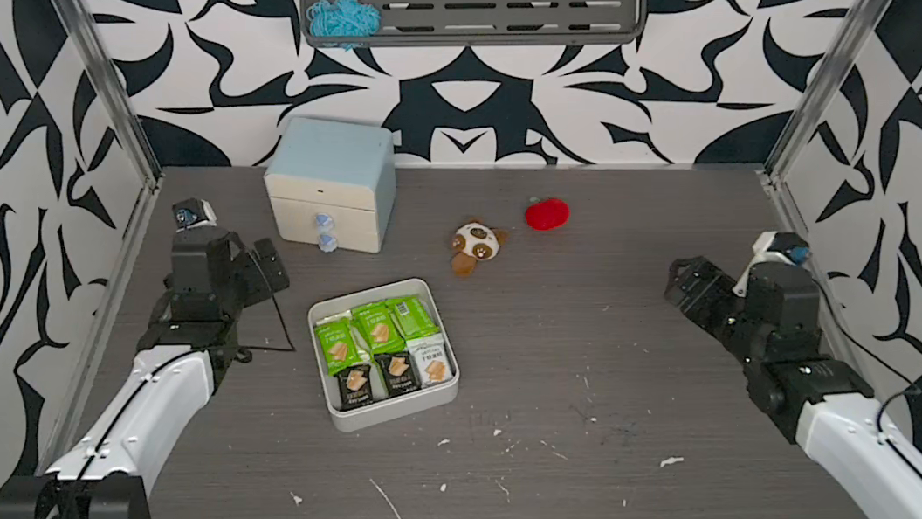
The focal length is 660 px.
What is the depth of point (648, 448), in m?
0.900
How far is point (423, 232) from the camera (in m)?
1.110
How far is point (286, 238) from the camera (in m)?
1.114
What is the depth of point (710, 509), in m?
0.846
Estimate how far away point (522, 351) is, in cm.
98.3
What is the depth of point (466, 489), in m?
0.864
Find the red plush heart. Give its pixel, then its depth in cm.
(545, 215), 114.1 cm
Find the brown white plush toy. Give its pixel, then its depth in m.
(475, 240), 1.080 m
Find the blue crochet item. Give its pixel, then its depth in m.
(350, 22), 0.920 m
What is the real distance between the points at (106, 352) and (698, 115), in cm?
105.2
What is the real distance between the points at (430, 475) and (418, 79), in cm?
63.1
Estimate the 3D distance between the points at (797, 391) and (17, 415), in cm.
95.2
